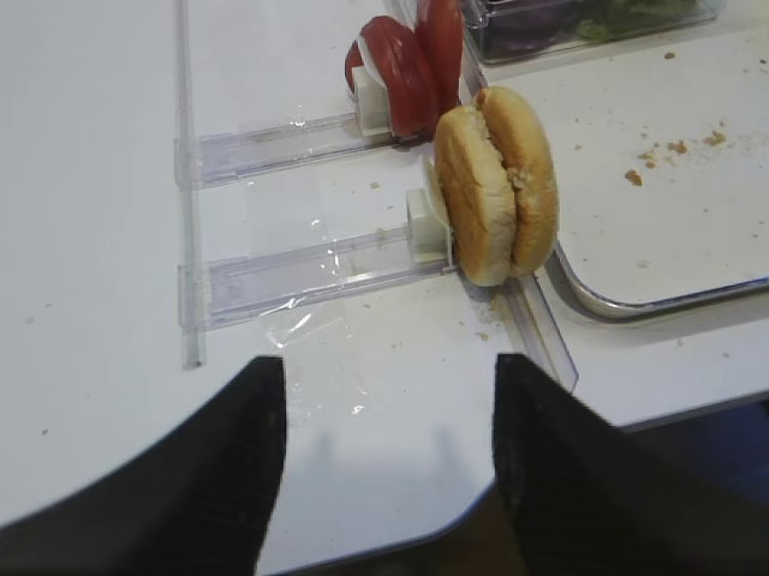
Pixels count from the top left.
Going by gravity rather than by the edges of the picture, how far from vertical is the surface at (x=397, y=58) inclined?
73 deg.
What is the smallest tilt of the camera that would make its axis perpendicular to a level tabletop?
31 deg.
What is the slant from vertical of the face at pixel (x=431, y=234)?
5 deg.
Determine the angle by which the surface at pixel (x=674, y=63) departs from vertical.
90 deg.
